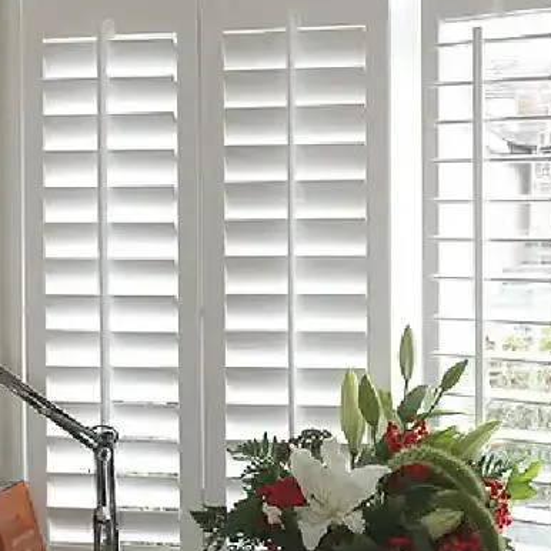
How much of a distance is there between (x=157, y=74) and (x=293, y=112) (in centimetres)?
22

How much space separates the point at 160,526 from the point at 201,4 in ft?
2.51

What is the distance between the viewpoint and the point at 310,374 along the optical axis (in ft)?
7.25

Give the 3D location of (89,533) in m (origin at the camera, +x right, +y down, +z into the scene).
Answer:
(-0.28, 0.38, 2.31)

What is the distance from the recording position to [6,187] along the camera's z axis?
2309 millimetres

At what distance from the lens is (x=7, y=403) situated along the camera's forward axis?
2326 millimetres

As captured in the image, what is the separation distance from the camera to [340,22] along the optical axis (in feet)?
7.17

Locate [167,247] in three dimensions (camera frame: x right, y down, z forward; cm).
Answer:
(-16, -4, 226)

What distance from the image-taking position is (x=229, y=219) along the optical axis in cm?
222

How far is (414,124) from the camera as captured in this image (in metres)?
2.22

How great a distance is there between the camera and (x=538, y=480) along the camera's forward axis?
2.09 meters

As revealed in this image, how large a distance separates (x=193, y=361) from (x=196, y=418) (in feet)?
0.27

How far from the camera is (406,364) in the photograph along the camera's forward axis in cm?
210

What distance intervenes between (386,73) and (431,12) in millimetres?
107

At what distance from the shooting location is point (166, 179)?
7.41ft

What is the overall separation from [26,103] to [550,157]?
79cm

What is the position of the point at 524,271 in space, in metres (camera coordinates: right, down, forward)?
(0.34, 0.00, 2.08)

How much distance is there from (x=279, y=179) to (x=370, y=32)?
0.25 meters
